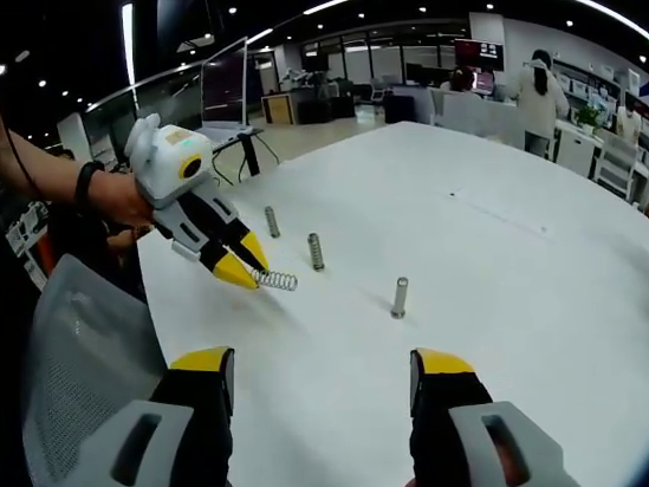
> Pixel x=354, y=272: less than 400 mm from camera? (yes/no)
Yes.
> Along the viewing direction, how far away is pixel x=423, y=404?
Roughly 67 mm.
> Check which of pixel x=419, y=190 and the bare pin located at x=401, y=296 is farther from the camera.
Pixel x=419, y=190.
